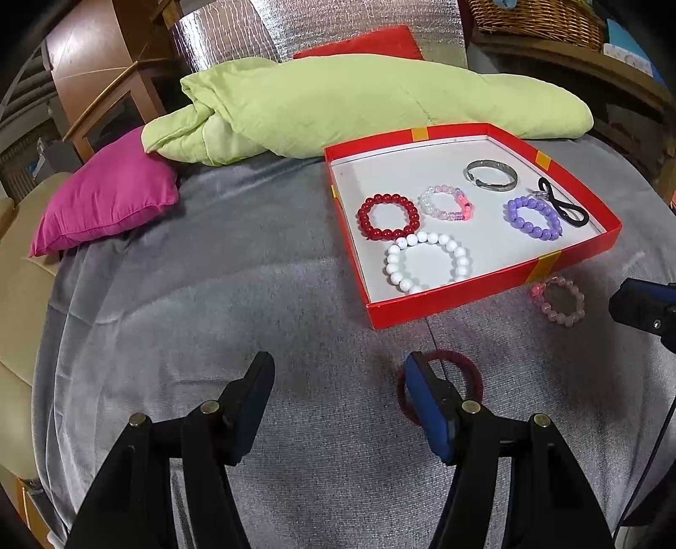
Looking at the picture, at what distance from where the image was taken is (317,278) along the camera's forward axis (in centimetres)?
21.5

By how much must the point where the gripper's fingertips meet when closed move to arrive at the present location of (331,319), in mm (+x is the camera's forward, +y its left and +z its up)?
(56, 5, 13)

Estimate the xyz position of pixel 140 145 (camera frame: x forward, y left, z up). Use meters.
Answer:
(0.324, 0.371, 0.271)

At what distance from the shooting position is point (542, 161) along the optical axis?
21.5 centimetres

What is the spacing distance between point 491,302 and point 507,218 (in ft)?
0.313

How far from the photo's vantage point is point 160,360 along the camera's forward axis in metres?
0.201

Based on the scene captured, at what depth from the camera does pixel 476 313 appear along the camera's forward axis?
15.8 centimetres

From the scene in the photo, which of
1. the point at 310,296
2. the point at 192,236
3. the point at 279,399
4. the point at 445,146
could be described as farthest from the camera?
the point at 192,236

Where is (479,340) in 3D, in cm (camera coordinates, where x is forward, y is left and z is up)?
(14.6, -9.1, -3.2)

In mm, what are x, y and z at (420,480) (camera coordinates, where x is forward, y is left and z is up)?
(107, -45, -103)

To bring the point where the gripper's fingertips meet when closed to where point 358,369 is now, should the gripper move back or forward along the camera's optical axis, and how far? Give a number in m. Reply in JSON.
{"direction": "forward", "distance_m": 0.027}

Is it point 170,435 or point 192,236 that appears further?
point 192,236

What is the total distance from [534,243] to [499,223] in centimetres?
3.8

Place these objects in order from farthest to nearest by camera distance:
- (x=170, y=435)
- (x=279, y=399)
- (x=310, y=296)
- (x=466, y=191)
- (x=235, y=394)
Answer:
(x=466, y=191) → (x=310, y=296) → (x=279, y=399) → (x=235, y=394) → (x=170, y=435)

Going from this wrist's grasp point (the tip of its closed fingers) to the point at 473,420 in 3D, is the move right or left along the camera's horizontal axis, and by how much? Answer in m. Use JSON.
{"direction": "right", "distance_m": 0.044}

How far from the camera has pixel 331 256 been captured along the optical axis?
22.8 cm

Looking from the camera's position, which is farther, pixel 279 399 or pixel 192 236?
pixel 192 236

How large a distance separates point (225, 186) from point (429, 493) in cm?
49.1

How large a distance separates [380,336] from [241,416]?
112 mm

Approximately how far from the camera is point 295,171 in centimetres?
37.3

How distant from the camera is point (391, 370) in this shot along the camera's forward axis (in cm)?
15.1

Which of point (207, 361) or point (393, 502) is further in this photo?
point (207, 361)

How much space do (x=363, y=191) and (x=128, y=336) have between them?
1.090ft

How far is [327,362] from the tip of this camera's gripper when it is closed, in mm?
37

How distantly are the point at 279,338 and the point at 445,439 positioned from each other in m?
0.141

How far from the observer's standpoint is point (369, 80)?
0.911 ft

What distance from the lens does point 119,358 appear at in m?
0.220
